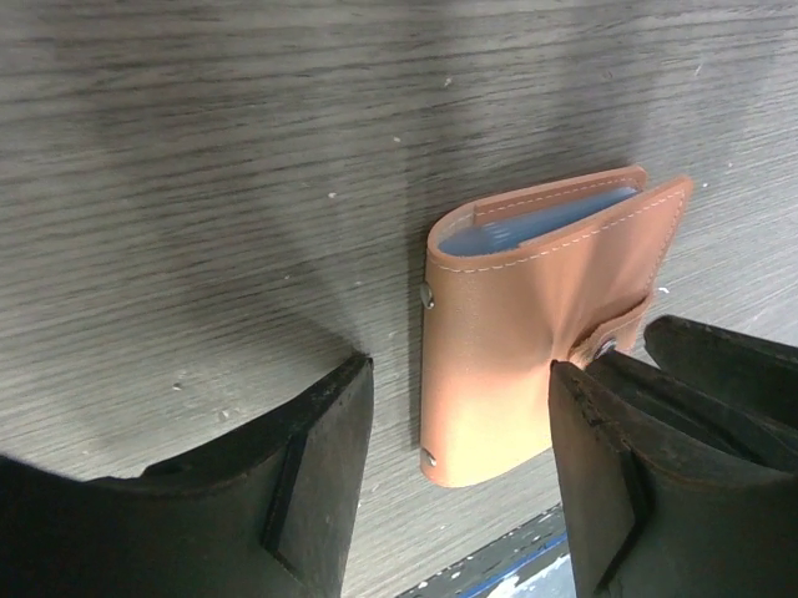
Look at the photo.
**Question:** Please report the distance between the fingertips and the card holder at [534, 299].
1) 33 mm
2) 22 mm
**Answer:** 1

